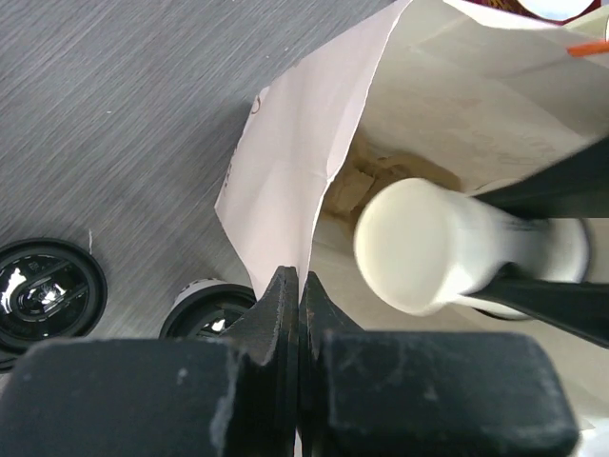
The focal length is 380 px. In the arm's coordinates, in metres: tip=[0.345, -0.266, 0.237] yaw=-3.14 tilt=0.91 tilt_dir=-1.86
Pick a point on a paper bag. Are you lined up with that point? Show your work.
Paper bag: at (477, 89)
Where the gripper would land if lowered vertically: (219, 244)
Error right in the picture: about 0.107 m
Error up in the picture: about 0.093 m
Picture right, in the arm's axes = (cos(yaw), sin(yaw)) = (cos(-3.14), sin(-3.14)) = (-1.000, -0.002)
Picture up, in the arm's axes = (-sin(yaw), cos(yaw)) = (0.002, -1.000)
Move = error right * picture right + error up * picture up = 0.107 * (-1.000, -0.002) + 0.093 * (0.002, -1.000) = (-0.107, -0.093) m
Target = tip + move = (0.345, -0.266) + (-0.107, -0.093) = (0.238, -0.359) m
Distance to move = sqrt((-0.107)^2 + (-0.093)^2) = 0.142 m
Lined up (within 0.02 m)? 0.142 >= 0.02, so no
